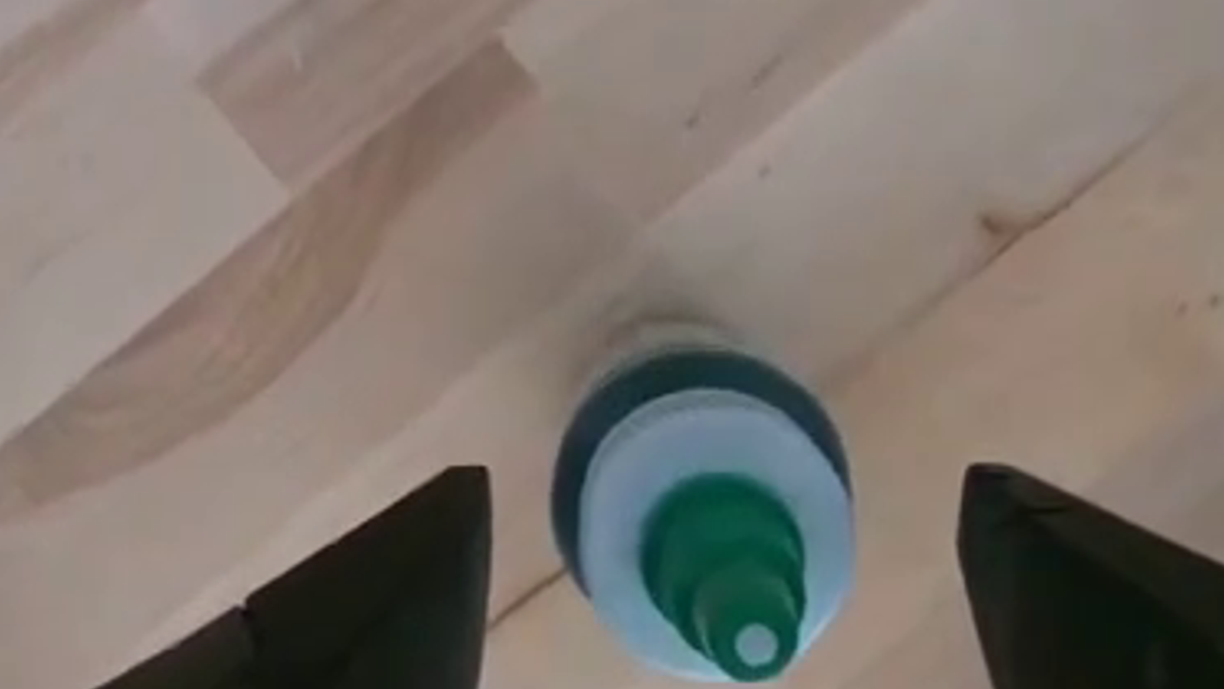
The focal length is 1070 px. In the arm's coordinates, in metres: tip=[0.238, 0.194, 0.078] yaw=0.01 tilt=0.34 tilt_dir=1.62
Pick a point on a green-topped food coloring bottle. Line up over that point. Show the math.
Green-topped food coloring bottle: pixel (720, 546)
Going straight down, the gripper lands at: (749, 526)
Error right in the image ≈ -0.004 m
Error up in the image ≈ 0.002 m
Image right, in the arm's axes = (cos(yaw), sin(yaw)) = (cos(0.01), sin(0.01)) = (1.000, 0.010)
Image up, in the arm's axes = (-sin(yaw), cos(yaw)) = (-0.010, 1.000)
Move = error right × image right + error up × image up = -0.004 × (1.000, 0.010) + 0.002 × (-0.010, 1.000) = (-0.004, 0.002) m
Goal = tip + move = (0.238, 0.194) + (-0.004, 0.002) = (0.234, 0.196) m
Distance to move = √((-0.004)² + 0.002²) = 0.004 m
Lined up before moving (within 0.02 m)? 0.004 < 0.02, so yes
